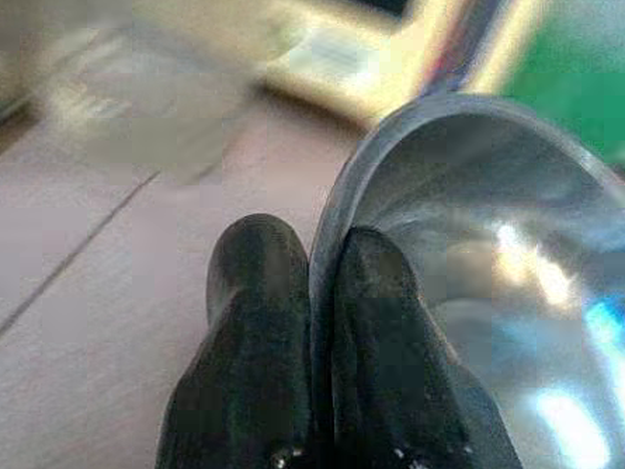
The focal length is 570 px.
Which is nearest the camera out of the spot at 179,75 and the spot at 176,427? spot at 176,427
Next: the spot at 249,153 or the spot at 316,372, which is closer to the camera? spot at 316,372
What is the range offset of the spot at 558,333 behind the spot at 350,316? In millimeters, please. 106
